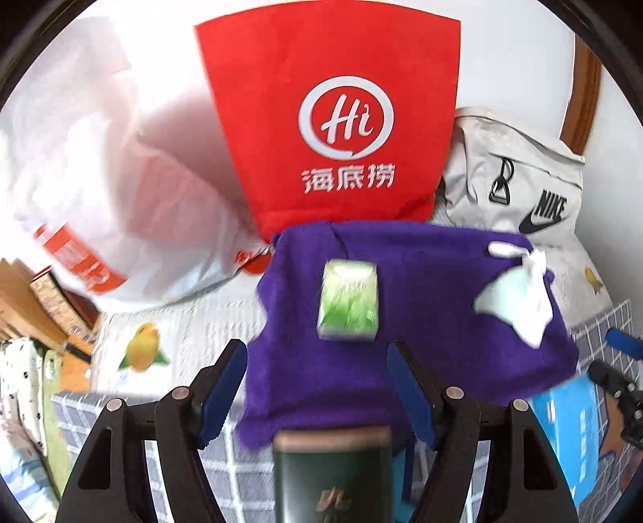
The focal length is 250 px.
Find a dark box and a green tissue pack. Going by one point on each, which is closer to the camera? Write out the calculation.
Dark box: at (334, 475), depth ≈ 11.8 cm
Green tissue pack: at (349, 300), depth ≈ 22.7 cm
Depths: 11.8 < 22.7
Closer to the camera: dark box
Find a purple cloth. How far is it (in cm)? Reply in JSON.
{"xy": [402, 318], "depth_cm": 23.8}
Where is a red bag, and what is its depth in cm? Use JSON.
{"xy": [334, 121], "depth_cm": 18.5}
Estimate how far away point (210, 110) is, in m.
0.239
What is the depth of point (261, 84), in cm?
15.2
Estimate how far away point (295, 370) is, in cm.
19.8
